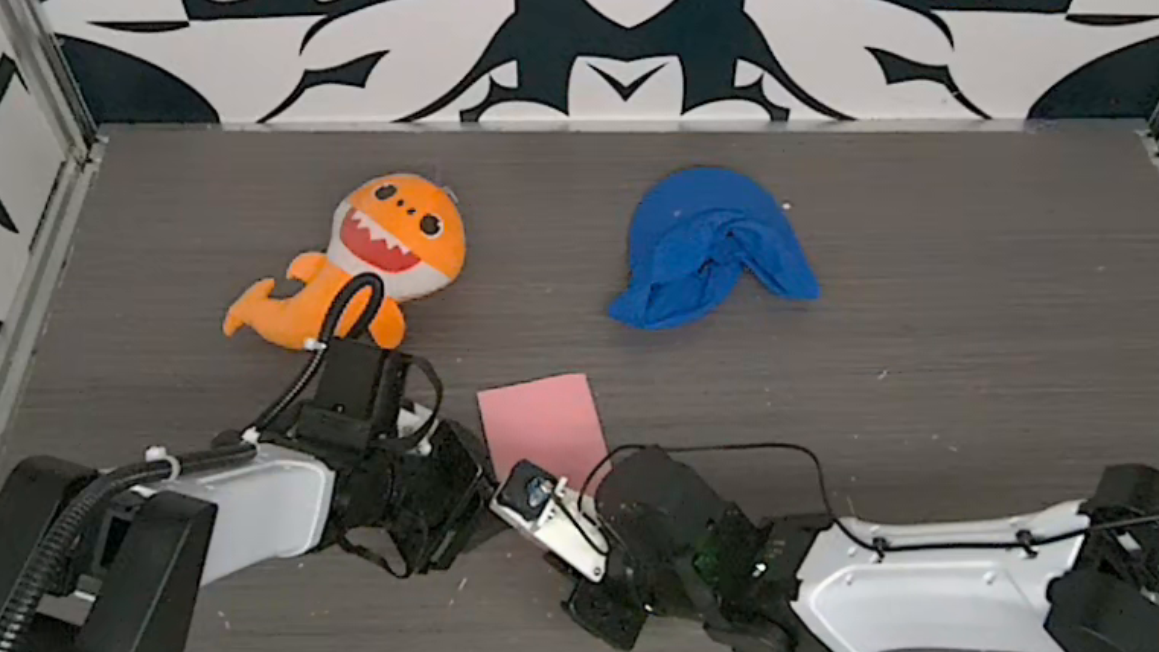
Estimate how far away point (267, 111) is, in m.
1.284
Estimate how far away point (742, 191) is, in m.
1.207
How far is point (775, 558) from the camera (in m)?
0.681
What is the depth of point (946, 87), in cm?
126.3
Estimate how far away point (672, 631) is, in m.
0.899
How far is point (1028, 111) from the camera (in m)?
1.288
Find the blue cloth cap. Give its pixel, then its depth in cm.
(692, 238), 106.5 cm
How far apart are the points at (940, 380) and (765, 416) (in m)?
0.173
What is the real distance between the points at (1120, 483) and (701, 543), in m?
0.257
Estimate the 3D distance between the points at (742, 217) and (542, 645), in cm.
41.8
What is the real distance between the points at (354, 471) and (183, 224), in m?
0.565
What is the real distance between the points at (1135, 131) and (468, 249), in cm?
75.0
